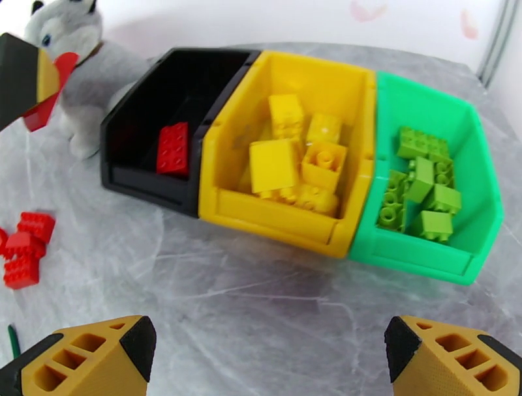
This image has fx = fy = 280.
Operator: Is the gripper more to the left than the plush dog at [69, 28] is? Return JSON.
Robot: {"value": false}
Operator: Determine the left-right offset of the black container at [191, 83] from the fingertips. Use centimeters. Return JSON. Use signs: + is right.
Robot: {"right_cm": -9.9}
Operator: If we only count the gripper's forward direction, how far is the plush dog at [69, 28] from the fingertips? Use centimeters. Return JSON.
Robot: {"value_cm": 18.0}
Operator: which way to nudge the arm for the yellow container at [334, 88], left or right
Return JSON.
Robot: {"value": "right"}
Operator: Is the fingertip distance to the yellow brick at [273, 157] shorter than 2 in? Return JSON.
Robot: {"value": false}
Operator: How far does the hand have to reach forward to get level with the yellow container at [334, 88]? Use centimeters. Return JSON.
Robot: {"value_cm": 23.2}
